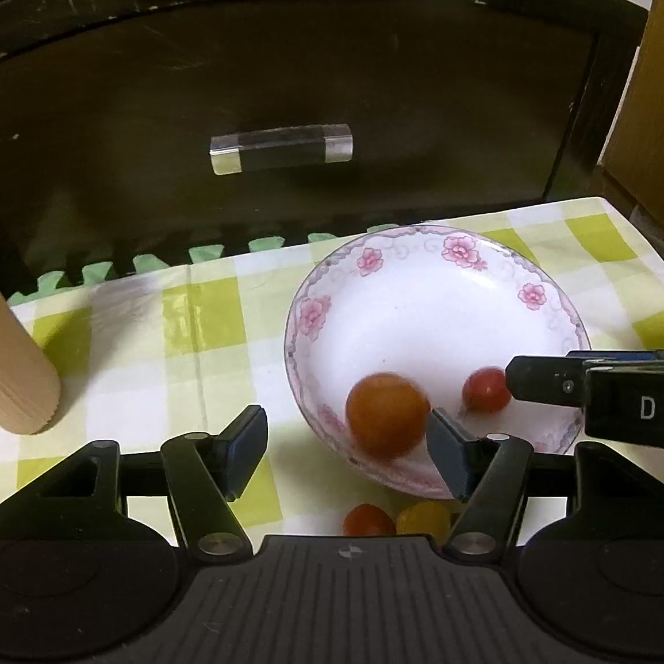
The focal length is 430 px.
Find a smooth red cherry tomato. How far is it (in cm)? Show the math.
Location: (486, 388)
Edge pixels: (478, 370), (491, 414)
Span in the image = sqrt((491 - 478)^2 + (414 - 370)^2) = 46 px
Actual span ≈ 2.6 cm
Depth = focal length * actual span / span in the image = 430 * 2.6 / 46 = 24.3 cm
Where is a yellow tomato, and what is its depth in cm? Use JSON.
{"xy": [423, 518], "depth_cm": 17.8}
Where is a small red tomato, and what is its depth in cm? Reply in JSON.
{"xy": [368, 520], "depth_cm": 19.1}
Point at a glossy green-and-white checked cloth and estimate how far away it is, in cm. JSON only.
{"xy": [201, 326], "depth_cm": 27.7}
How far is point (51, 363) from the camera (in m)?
0.230
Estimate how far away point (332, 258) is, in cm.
27.2
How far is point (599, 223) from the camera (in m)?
0.349
